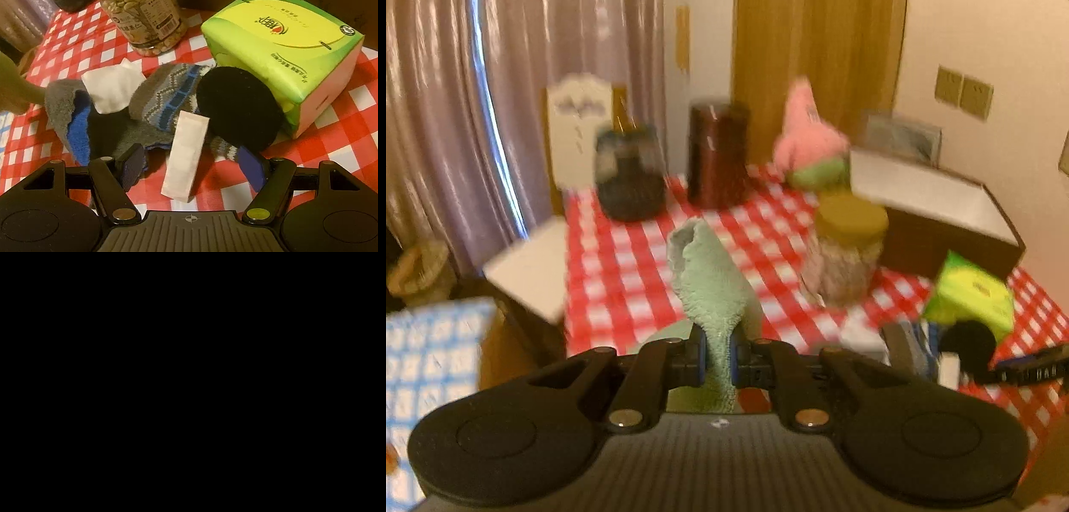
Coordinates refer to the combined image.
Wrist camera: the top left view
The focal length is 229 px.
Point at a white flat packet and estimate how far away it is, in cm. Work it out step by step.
Location: (187, 153)
Endpoints: (169, 153), (199, 160)
Size in pixels = √((199 − 169)² + (160 − 153)²) = 31 px
Physical size ≈ 2.9 cm
Depth = focal length × physical size / size in pixels = 229 × 2.9 / 31 = 21.4 cm
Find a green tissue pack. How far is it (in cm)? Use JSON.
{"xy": [283, 52], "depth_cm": 16.5}
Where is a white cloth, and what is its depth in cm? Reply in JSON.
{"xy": [113, 86], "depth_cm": 26.2}
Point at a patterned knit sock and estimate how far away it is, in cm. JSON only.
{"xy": [160, 96], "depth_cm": 24.4}
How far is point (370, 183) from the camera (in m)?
0.153
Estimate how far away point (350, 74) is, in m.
0.192
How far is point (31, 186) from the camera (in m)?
0.067
